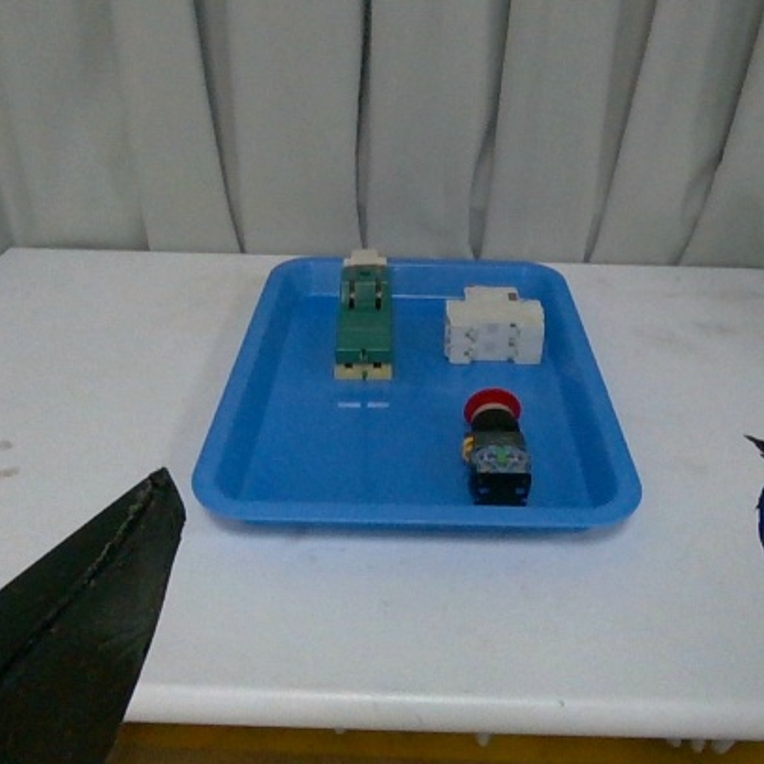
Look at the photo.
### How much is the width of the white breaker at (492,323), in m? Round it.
0.08m

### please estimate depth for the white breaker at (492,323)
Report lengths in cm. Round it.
58cm

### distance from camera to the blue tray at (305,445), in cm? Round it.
51cm

